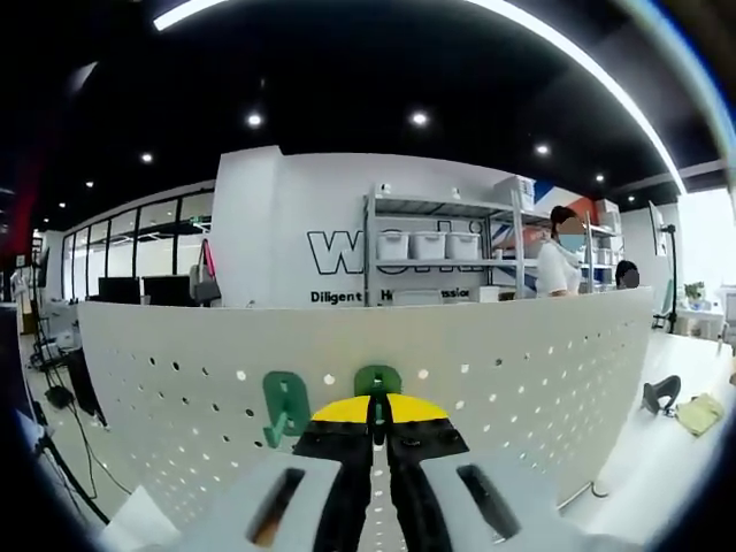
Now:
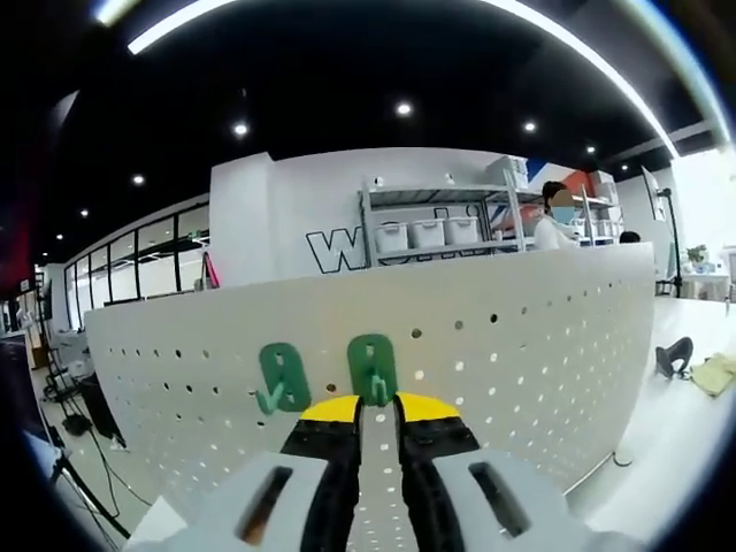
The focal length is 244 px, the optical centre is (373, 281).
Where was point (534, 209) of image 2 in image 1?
[536, 232]
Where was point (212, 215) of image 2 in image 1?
[216, 203]
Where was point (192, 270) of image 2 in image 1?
[190, 255]
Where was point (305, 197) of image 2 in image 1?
[310, 195]
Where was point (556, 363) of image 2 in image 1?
[548, 404]
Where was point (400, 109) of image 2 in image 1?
[416, 119]
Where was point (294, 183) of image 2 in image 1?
[301, 180]
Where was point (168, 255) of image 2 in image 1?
[168, 237]
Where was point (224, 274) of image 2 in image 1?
[221, 264]
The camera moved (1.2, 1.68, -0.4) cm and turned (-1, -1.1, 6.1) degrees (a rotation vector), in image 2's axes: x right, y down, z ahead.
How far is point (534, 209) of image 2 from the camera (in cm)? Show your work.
Match in image 1: (536, 232)
Lens distortion: too large to triangulate
Estimated depth ≈ 265.0 cm
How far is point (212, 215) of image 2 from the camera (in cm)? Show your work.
Match in image 1: (216, 203)
Lens distortion: too large to triangulate
Estimated depth ≈ 211.1 cm
